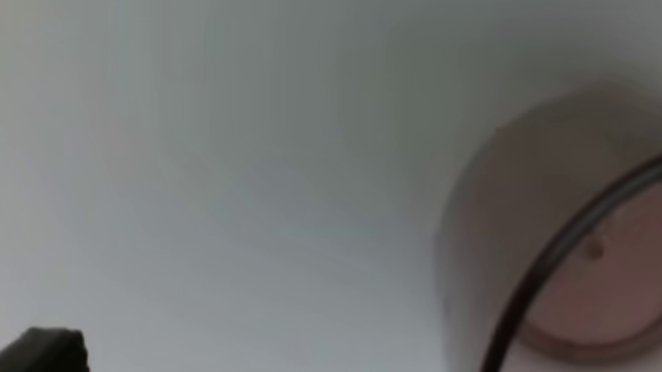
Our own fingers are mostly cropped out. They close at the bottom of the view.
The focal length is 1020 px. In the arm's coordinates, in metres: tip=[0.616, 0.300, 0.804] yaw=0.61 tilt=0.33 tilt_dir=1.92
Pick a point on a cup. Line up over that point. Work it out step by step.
Cup: at (640, 322)
Where the gripper would land: (377, 230)
Error right in the picture: about 0.052 m
Error up in the picture: about -0.019 m
Picture right, in the arm's axes = (cos(yaw), sin(yaw)) = (cos(0.61), sin(0.61)) = (0.820, 0.573)
Picture up, in the arm's axes = (-sin(yaw), cos(yaw)) = (-0.573, 0.820)
Move = error right * picture right + error up * picture up = 0.052 * (0.820, 0.573) + (-0.019) * (-0.573, 0.820) = (0.054, 0.014) m
Goal = tip + move = (0.616, 0.300) + (0.054, 0.014) = (0.670, 0.314) m
Length of the move = sqrt(0.054^2 + 0.014^2) = 0.056 m
Lined up to begin with (within 0.02 m)? 0.056 >= 0.02, so no
